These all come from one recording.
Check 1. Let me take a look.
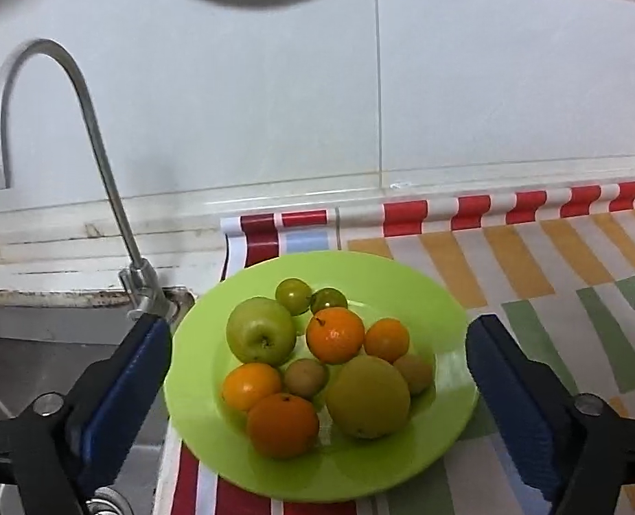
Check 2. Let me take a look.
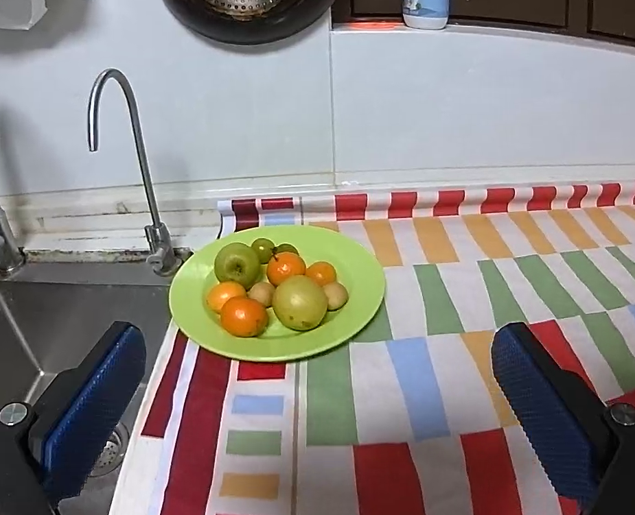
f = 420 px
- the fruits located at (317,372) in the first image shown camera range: 26.8 cm
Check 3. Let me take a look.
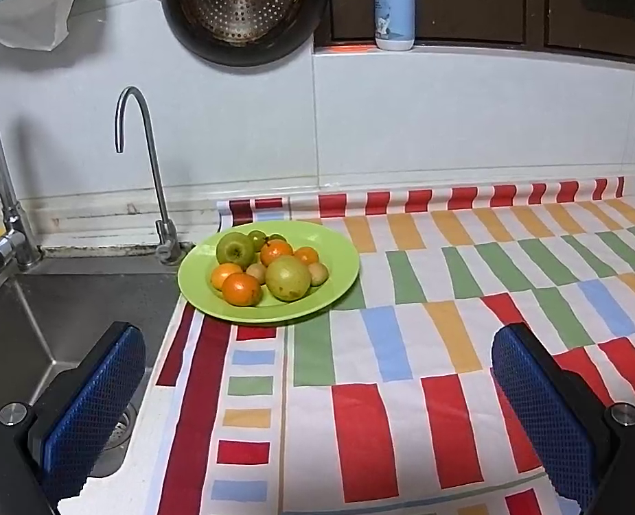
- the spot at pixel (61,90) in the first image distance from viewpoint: 32.6 cm
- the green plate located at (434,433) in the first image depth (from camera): 23.4 cm
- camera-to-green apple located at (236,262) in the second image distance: 42.3 cm
